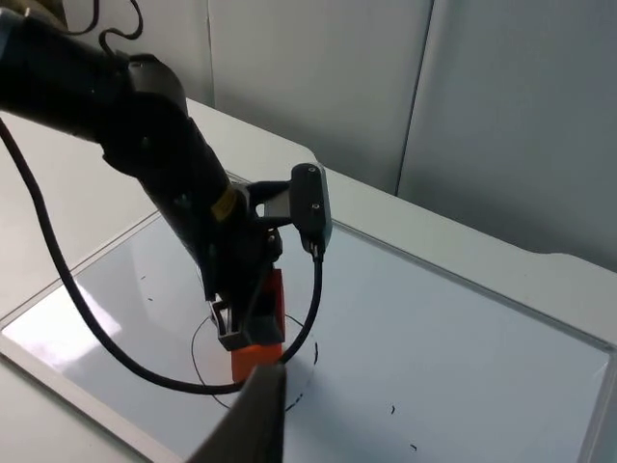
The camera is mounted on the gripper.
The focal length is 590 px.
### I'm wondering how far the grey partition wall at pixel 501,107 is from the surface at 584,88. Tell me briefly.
About 10cm apart.

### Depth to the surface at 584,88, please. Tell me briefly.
68cm, roughly.

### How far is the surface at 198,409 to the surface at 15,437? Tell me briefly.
About 17cm apart.

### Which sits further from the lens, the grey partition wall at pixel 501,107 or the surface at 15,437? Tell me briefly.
The grey partition wall at pixel 501,107.

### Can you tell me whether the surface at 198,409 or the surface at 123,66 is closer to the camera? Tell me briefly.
the surface at 123,66

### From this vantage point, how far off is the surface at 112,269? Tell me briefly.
Roughly 70cm.

